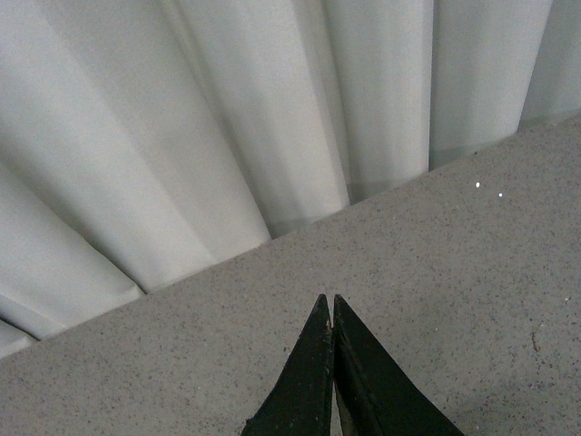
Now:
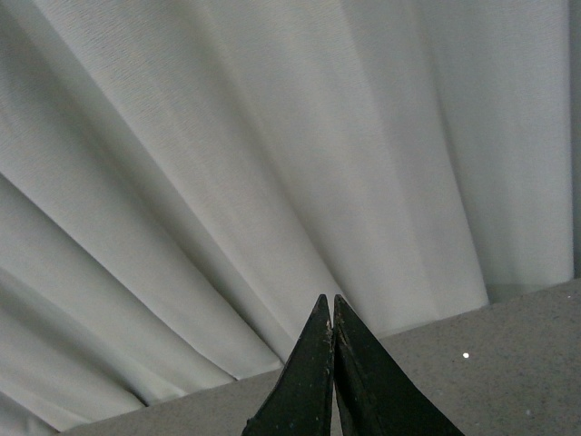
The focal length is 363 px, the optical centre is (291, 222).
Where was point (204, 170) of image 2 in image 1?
out of view
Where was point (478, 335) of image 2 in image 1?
[251, 275]
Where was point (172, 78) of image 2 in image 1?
out of view
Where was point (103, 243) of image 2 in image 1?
out of view
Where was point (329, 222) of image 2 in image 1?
[29, 144]
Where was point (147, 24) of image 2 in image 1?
out of view
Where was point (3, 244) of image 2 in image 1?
out of view
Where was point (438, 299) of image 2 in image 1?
[205, 239]
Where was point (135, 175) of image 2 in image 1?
out of view
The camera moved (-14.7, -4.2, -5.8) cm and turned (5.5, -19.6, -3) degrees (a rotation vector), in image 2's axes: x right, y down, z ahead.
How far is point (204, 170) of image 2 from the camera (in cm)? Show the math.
Match in image 1: out of view, so can't triangulate
Depth by eye ~ 32.3 cm
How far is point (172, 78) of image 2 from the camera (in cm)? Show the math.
Match in image 1: out of view, so can't triangulate
Depth by eye ~ 28.4 cm
